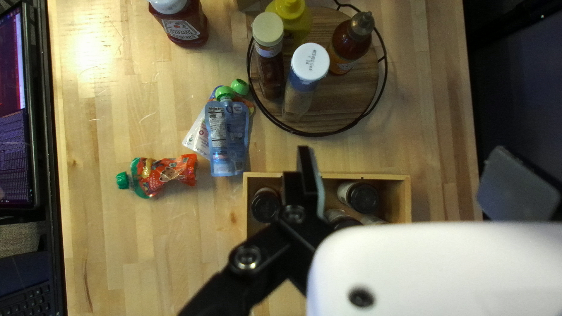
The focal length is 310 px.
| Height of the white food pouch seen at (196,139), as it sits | 3 cm |
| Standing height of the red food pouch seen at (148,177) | 5 cm |
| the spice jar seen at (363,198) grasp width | 4 cm |
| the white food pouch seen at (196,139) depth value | 53 cm |
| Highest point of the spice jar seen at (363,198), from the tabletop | 12 cm |
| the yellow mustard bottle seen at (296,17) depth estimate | 40 cm |
